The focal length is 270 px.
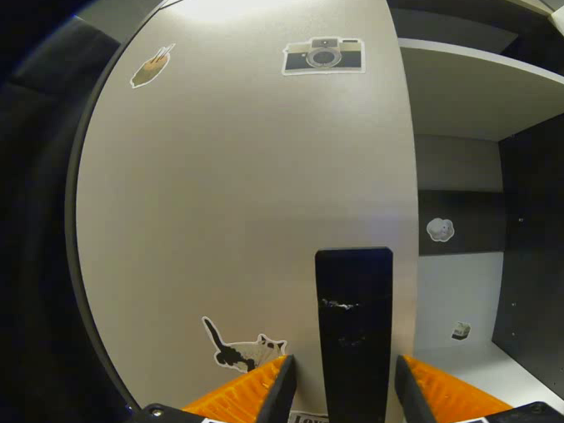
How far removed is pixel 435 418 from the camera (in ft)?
0.177

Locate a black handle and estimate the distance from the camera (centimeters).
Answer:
[353, 349], 9.4 centimeters

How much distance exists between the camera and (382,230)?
0.124 m

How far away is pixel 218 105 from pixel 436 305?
0.437m

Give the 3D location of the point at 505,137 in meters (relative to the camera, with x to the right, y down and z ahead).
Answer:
(0.354, -0.160, 0.313)

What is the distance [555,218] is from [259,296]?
361 mm

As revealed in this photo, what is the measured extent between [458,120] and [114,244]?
1.374ft

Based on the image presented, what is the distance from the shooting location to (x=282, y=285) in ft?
0.442

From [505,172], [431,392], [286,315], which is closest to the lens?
[431,392]

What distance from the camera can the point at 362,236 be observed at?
126 mm

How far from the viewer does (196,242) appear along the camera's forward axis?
14.7 centimetres

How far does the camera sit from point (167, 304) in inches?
5.97

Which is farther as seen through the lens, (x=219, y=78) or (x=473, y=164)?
(x=473, y=164)

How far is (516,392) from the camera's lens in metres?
0.165

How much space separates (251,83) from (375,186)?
102 millimetres

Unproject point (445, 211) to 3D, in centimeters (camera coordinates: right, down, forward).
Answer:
(25.2, -0.6, 35.9)

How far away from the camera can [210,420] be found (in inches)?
2.41

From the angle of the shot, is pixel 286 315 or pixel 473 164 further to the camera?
pixel 473 164
